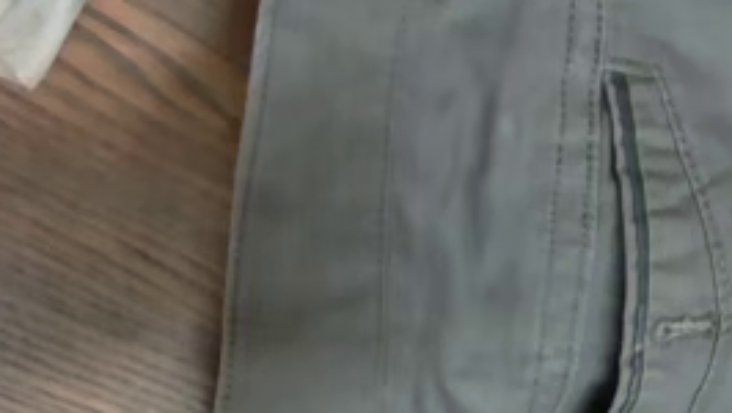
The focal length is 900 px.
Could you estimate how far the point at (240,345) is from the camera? about 0.237 metres
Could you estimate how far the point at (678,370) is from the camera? about 0.253 metres
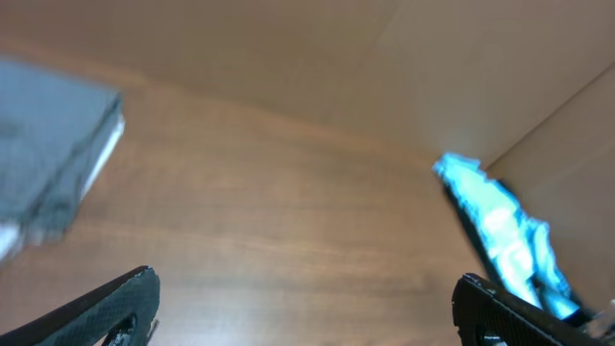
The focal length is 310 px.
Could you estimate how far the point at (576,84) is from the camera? about 0.861 metres
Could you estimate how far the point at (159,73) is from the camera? about 0.658 metres
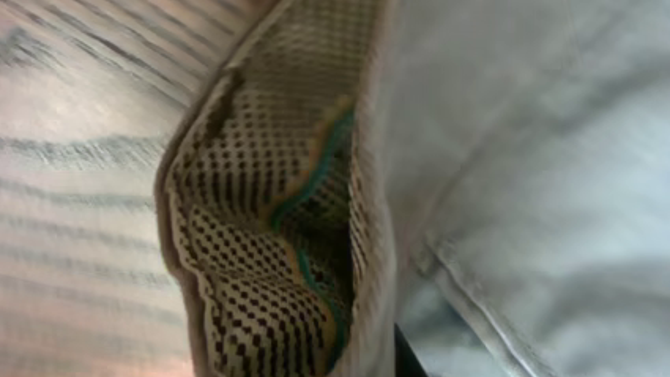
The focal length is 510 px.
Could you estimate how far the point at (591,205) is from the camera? about 0.113 metres
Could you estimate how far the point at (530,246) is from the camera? about 0.117 metres
